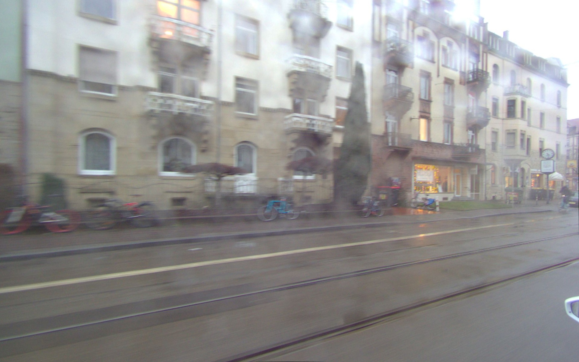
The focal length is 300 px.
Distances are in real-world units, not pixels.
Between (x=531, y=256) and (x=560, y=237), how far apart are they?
3560 millimetres

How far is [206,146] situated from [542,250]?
14.2 meters

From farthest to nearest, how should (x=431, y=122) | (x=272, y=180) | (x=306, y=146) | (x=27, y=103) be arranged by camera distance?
(x=431, y=122)
(x=306, y=146)
(x=272, y=180)
(x=27, y=103)

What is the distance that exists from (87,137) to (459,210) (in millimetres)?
20367

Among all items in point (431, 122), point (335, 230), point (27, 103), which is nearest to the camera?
point (335, 230)

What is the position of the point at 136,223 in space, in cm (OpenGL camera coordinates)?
(-475, -118, -911)

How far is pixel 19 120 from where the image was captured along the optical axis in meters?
12.2

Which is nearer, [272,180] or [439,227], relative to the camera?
[439,227]

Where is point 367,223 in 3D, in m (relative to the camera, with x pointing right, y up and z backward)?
(2.97, -1.52, -11.59)

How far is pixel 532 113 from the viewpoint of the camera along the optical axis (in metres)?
36.9

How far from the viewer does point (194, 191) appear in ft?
51.4

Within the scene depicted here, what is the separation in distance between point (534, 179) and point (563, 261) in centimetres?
4024

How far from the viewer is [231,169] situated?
1257 cm

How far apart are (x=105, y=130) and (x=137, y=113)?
1.72 metres

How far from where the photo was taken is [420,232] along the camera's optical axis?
9.59 m

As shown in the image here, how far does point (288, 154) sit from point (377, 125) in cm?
865

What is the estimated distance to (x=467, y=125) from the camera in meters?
30.6

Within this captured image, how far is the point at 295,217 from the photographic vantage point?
38.8 feet

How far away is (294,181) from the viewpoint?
1875 centimetres

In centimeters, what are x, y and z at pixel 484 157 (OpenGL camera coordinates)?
(2022, 258, -3112)

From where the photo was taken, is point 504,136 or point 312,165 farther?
point 504,136

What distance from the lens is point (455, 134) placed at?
28356mm
